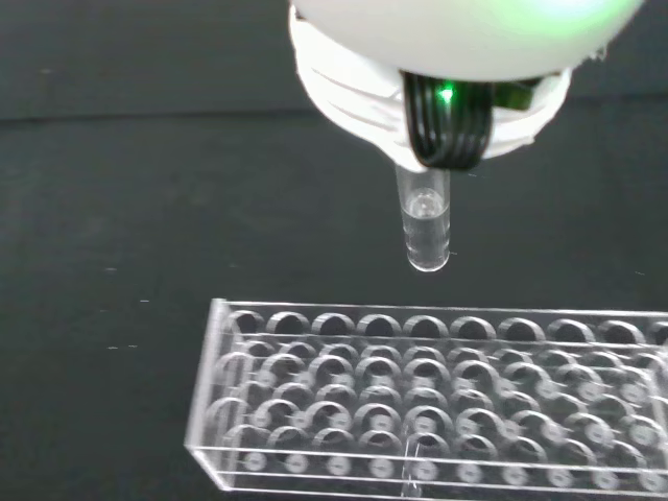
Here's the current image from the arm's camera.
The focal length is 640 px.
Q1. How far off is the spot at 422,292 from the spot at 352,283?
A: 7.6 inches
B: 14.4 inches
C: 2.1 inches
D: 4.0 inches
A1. C

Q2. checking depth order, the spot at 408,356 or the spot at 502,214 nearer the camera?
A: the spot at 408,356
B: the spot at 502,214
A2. A

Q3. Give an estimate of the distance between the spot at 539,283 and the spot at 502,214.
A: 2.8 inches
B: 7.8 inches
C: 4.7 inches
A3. A

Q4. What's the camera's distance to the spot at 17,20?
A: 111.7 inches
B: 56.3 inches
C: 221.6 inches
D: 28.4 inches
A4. D

